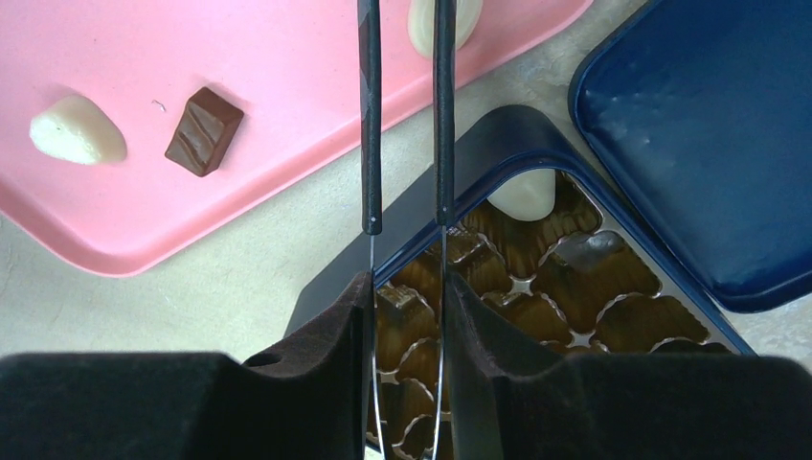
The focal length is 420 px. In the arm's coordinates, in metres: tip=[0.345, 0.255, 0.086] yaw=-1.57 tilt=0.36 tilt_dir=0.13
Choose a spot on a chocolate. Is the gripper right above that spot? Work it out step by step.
Chocolate: pixel (213, 117)
Spot straight below the gripper: (411, 261)
Offset right in the picture ≈ -0.087 m
Offset up in the picture ≈ 0.044 m
Picture right, in the arm's axes = (cos(yaw), sin(yaw)) = (cos(-1.57), sin(-1.57)) = (0.001, -1.000)
Picture up, in the arm's axes = (-sin(yaw), cos(yaw)) = (1.000, 0.001)
Move = offset right × picture right + offset up × picture up = -0.087 × (0.001, -1.000) + 0.044 × (1.000, 0.001) = (0.044, 0.087) m
Target = tip + move = (0.345, 0.255) + (0.044, 0.087) = (0.389, 0.342) m
Distance to move = √(0.044² + 0.087²) = 0.097 m
Lined up (within 0.02 m)? 0.097 ≥ 0.02, so no
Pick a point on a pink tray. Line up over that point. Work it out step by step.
Pink tray: pixel (130, 53)
Spot straight below the gripper: (411, 261)
Offset right in the picture ≈ -0.122 m
Offset up in the picture ≈ 0.068 m
Picture right, in the arm's axes = (cos(yaw), sin(yaw)) = (cos(-1.57), sin(-1.57)) = (0.001, -1.000)
Picture up, in the arm's axes = (-sin(yaw), cos(yaw)) = (1.000, 0.001)
Move = offset right × picture right + offset up × picture up = -0.122 × (0.001, -1.000) + 0.068 × (1.000, 0.001) = (0.068, 0.122) m
Target = tip + move = (0.345, 0.255) + (0.068, 0.122) = (0.413, 0.377) m
Distance to move = √(0.068² + 0.122²) = 0.140 m
Already lined up (within 0.02 m)? 0.140 ≥ 0.02, so no
